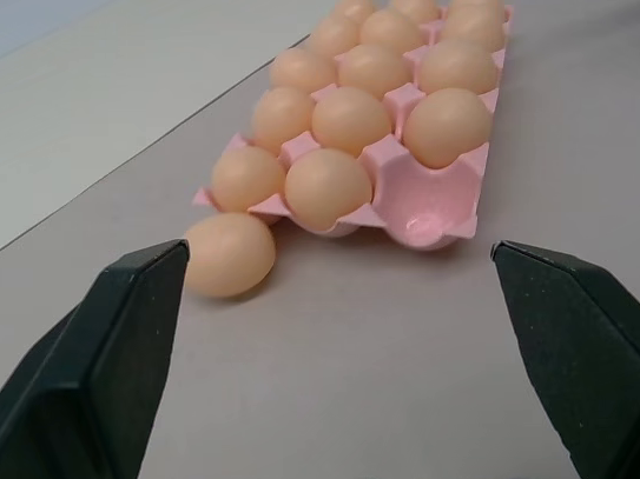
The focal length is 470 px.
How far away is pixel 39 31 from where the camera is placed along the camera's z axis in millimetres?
567

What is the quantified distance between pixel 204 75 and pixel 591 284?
0.38 meters

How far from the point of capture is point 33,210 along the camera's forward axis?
299 millimetres

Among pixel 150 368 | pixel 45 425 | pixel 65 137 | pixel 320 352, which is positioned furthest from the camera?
pixel 65 137

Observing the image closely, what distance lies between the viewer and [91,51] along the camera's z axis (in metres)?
0.50

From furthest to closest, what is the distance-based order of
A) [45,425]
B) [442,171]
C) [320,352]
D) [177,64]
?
1. [177,64]
2. [442,171]
3. [320,352]
4. [45,425]

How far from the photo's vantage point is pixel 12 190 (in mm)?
322

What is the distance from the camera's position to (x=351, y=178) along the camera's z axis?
0.21 meters

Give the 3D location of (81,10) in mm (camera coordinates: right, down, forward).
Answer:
(-320, -310, 598)

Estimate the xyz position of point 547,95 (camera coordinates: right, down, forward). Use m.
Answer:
(0.138, -0.088, 0.287)

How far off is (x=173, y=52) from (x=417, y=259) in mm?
354

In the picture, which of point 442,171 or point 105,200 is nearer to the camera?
point 442,171

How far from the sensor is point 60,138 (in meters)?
0.36

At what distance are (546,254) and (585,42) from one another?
29.9 centimetres

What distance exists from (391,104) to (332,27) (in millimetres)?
91

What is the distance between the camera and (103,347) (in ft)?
0.20

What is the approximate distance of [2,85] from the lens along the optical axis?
0.48m

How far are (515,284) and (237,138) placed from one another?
19.4 centimetres

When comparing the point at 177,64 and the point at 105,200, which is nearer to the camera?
the point at 105,200

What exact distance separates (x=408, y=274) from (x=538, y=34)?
0.787 ft

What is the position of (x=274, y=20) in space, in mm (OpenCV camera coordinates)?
(-46, -218, 454)

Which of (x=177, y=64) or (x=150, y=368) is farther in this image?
(x=177, y=64)

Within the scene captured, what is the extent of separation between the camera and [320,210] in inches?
8.05
